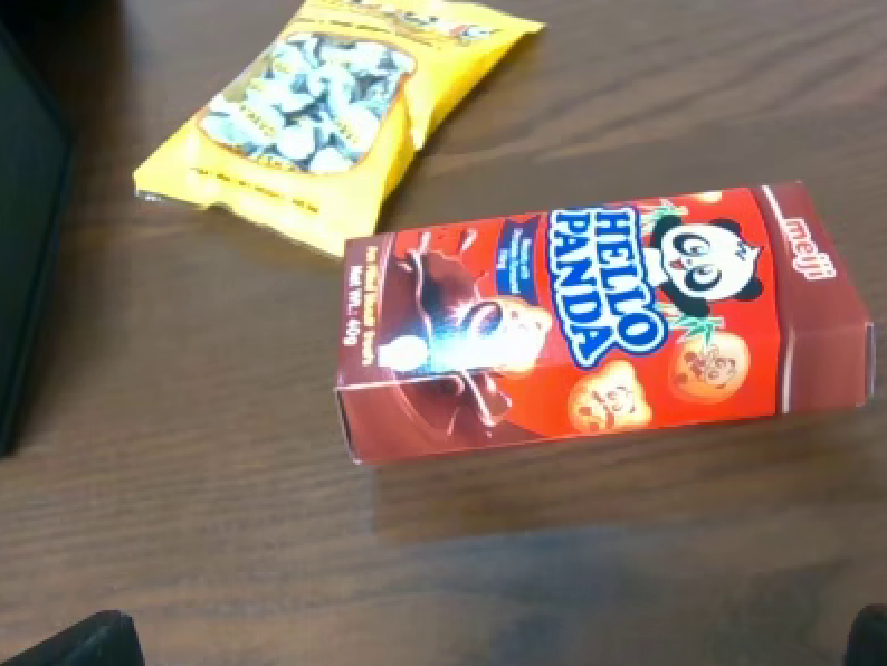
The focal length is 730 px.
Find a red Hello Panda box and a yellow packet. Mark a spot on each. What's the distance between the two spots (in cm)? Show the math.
Red Hello Panda box: pixel (646, 314), depth ≈ 19.1 cm
Yellow packet: pixel (293, 153), depth ≈ 27.9 cm
Difference across the image ≈ 13.7 cm
Depth difference = 27.9 − 19.1 = 8.8 cm
Straight-line distance = √(difference across the image² + depth difference²) = √(13.7² + 8.8²) = 16.3 cm
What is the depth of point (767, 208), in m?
0.21
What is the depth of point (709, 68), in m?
0.31
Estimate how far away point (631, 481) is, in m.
0.21
